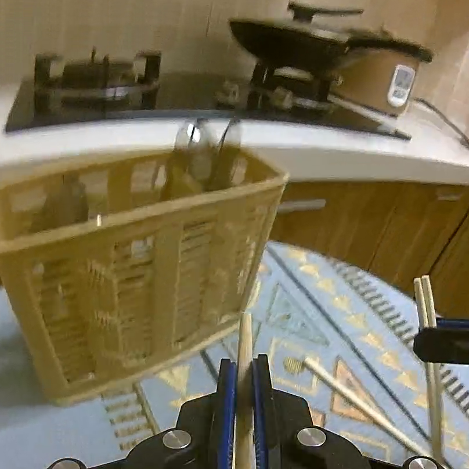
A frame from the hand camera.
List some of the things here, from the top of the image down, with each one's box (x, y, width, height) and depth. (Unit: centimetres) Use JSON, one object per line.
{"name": "black frying pan", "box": [229, 2, 203, 75], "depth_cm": 55.3}
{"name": "black gas stove", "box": [5, 52, 405, 88], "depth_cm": 45.4}

